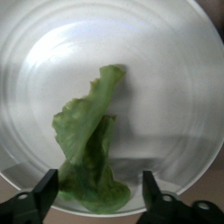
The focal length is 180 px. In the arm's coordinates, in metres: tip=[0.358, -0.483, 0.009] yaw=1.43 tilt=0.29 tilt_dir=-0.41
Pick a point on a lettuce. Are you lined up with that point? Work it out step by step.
Lettuce: at (87, 154)
Where the gripper would land: (100, 182)
Error right in the picture: about -0.003 m
Error up in the picture: about 0.046 m
Picture right, in the arm's axes = (cos(yaw), sin(yaw)) = (cos(1.43), sin(1.43)) = (0.140, 0.990)
Picture up, in the arm's axes = (-sin(yaw), cos(yaw)) = (-0.990, 0.140)
Move = error right * picture right + error up * picture up = -0.003 * (0.140, 0.990) + 0.046 * (-0.990, 0.140) = (-0.046, 0.003) m
Goal = tip + move = (0.358, -0.483) + (-0.046, 0.003) = (0.312, -0.480) m
Distance to move = sqrt((-0.046)^2 + 0.003^2) = 0.046 m
Lined up (within 0.02 m)? 0.046 >= 0.02, so no
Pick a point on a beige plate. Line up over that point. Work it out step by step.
Beige plate: at (171, 70)
Where the gripper would land: (100, 182)
Error right in the picture: about 0.056 m
Error up in the picture: about 0.098 m
Picture right, in the arm's axes = (cos(yaw), sin(yaw)) = (cos(1.43), sin(1.43)) = (0.140, 0.990)
Picture up, in the arm's axes = (-sin(yaw), cos(yaw)) = (-0.990, 0.140)
Move = error right * picture right + error up * picture up = 0.056 * (0.140, 0.990) + 0.098 * (-0.990, 0.140) = (-0.089, 0.069) m
Goal = tip + move = (0.358, -0.483) + (-0.089, 0.069) = (0.269, -0.414) m
Distance to move = sqrt((-0.089)^2 + 0.069^2) = 0.113 m
Lined up before the move (within 0.02 m)? 0.113 >= 0.02, so no
